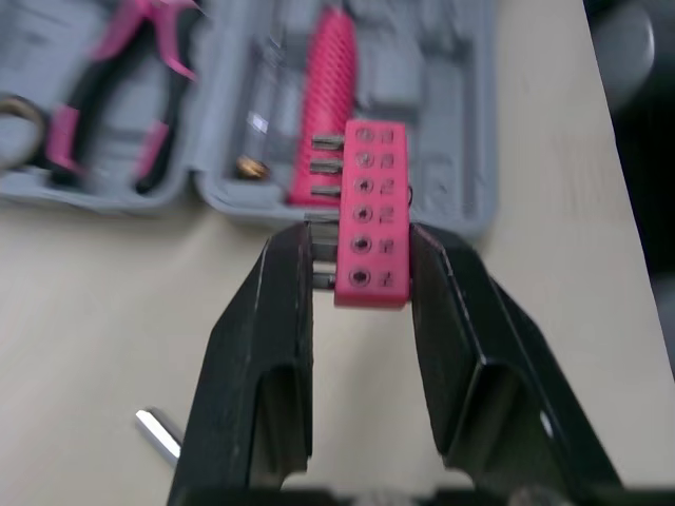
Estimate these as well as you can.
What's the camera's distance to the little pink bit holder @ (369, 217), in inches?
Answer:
3.7in.
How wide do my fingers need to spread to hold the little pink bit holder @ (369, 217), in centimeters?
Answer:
1.6cm.
